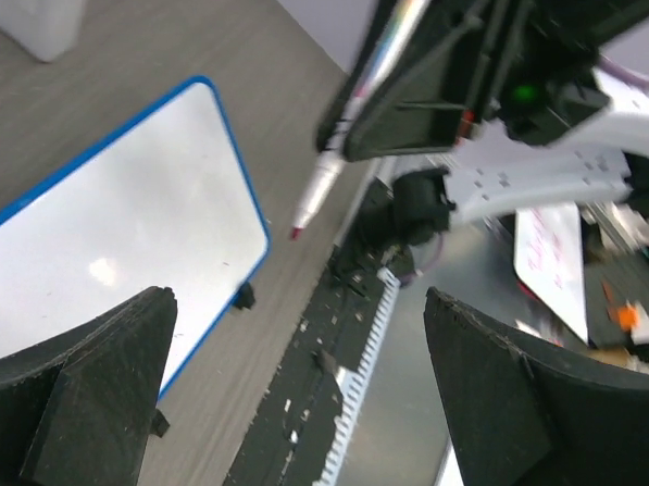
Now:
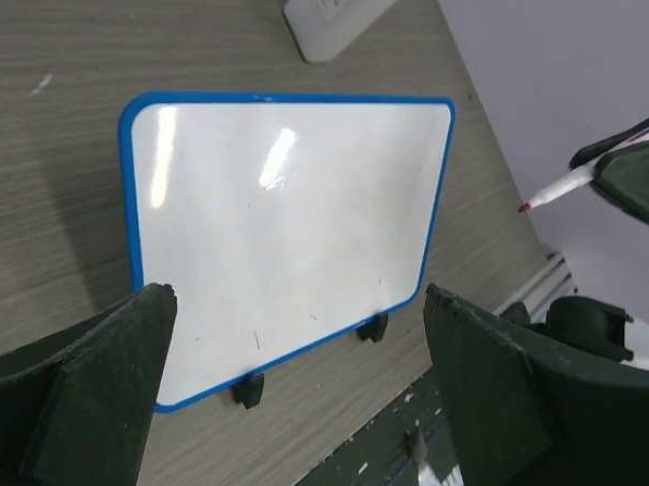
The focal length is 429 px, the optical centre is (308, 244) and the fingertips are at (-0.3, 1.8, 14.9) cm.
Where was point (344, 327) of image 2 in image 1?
[219, 312]
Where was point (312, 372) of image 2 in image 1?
[208, 363]
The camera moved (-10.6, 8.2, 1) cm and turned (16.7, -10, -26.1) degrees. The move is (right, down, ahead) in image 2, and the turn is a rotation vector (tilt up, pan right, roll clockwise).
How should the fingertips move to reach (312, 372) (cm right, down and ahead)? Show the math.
Match in image 1: (208, 363)
Lens distortion: small
Corrected for the turn = (208, 363) rotated by (-16.7, 10, 26.1) degrees = (201, 455)
Parallax in x = 201 − 312 = -111 px
Pixels from centre = 201 − 308 = -107 px
Depth = (focal length × move right − pixels from centre × move ahead) / parallax = (429 × (-10.6) − (-107) × 1) / (-111) = (-4547.4 − (-107)) / (-111) = -4440.4 / (-111) = 40.0 cm
Right of the camera = (x − centre x) × depth / focal length = (312 − 308) × 40.0 / 429 = 0.4 cm
Down from the camera = (y − centre y) × depth / focal length = (372 − 244) × 40.0 / 429 = 11.9 cm
From the fingertips = (right, down, depth) − fingertips = (0.4, 11.9, 40.0) − (-0.3, 1.8, 14.9) = (0.7, 10.1, 25.1) cm
Is that point where the fingertips would close? no
